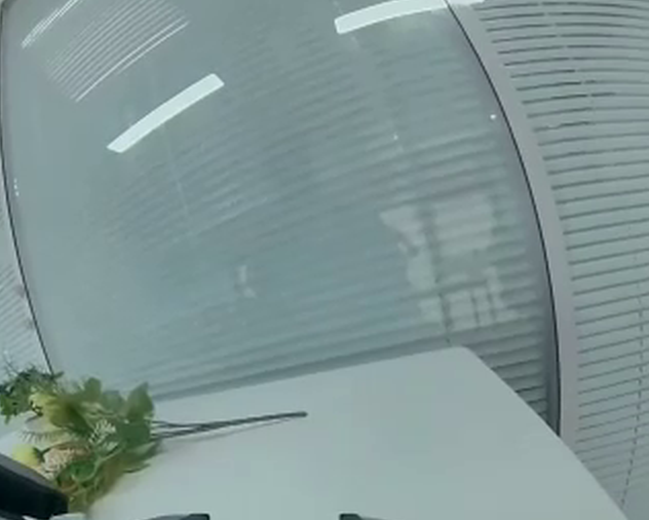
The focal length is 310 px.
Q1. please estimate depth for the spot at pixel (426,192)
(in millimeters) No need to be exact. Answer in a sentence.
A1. The estimated depth of the spot at pixel (426,192) from the camera is 473mm.

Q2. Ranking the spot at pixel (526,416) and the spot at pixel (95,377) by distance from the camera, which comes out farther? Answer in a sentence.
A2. Of the spot at pixel (526,416) and the spot at pixel (95,377), the more remote from the camera is the spot at pixel (95,377).

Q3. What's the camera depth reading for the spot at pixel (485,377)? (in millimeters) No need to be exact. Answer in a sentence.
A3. From where the picture was taken, the spot at pixel (485,377) is about 303mm away.

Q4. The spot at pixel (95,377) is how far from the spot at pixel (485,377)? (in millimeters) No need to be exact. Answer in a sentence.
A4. Measured point to point, the spot at pixel (485,377) and the spot at pixel (95,377) are 768mm apart.

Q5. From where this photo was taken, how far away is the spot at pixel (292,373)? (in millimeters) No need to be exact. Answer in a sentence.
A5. Seen from the camera, the spot at pixel (292,373) lies at a depth of 494mm.

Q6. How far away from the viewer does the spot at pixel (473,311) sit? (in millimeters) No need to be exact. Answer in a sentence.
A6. The camera sees the spot at pixel (473,311) at a depth of 453mm.

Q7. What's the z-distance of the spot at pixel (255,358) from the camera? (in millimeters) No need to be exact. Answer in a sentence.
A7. The camera is separated from the spot at pixel (255,358) by 506mm.

